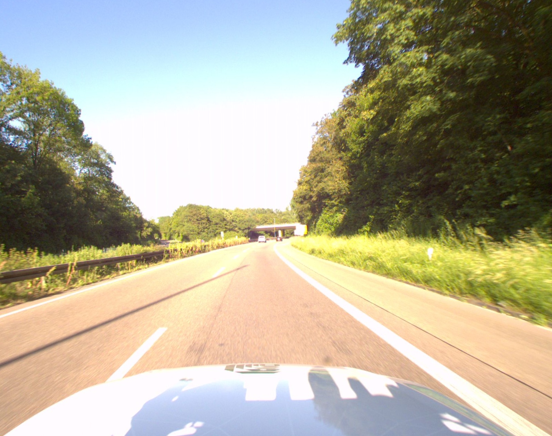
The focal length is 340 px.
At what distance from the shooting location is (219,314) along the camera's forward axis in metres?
6.68

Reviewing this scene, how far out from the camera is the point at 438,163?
17.7 meters

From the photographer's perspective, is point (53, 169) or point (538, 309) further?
point (53, 169)

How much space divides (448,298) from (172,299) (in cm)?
682

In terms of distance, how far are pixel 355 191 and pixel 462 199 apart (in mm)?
16440

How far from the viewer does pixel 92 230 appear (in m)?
54.5

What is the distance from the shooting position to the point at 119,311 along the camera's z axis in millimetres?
6862

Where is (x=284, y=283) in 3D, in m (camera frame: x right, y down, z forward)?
(0.23, 2.18, 11.18)

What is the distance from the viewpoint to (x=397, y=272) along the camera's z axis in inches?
473

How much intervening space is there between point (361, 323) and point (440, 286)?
444 cm

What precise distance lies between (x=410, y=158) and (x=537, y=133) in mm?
6597

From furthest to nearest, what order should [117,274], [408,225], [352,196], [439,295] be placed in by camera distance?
[352,196] > [408,225] > [117,274] > [439,295]

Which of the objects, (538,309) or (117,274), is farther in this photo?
(117,274)

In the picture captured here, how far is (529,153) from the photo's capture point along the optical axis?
39.2 ft

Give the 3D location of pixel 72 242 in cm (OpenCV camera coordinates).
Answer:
(-2960, 348, 4622)

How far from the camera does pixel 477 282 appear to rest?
7.88m

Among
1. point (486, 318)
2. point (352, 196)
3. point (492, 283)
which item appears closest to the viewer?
point (486, 318)

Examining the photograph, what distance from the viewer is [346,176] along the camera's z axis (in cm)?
4031

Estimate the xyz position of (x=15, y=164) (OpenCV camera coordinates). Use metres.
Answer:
(-31.60, -6.32, 38.43)

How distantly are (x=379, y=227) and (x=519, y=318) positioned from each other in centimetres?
1892

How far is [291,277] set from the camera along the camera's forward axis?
12749 millimetres

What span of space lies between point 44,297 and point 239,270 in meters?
8.49

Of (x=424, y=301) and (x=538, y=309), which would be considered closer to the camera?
(x=538, y=309)
